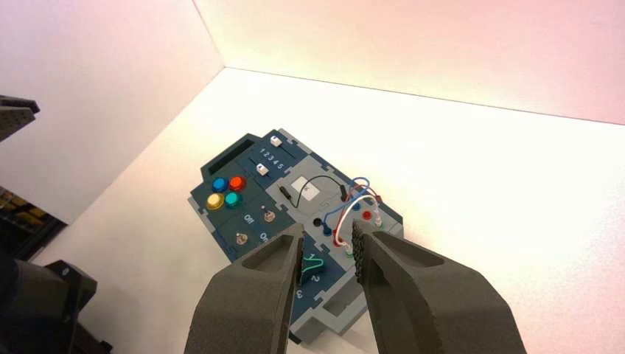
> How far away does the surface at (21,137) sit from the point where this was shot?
Estimated at 23.7 in.
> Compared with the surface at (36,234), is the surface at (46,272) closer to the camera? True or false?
true
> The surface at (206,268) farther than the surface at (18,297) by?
My estimate is 7.5 in.
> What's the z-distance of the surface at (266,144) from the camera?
Around 23.7 in.
